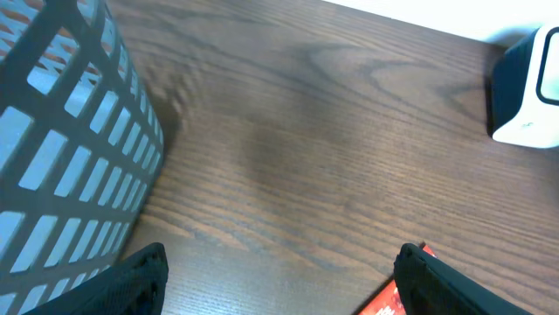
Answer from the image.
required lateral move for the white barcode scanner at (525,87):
right
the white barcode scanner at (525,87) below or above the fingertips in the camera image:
above
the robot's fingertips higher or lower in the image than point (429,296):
higher
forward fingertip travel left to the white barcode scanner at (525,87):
24 cm
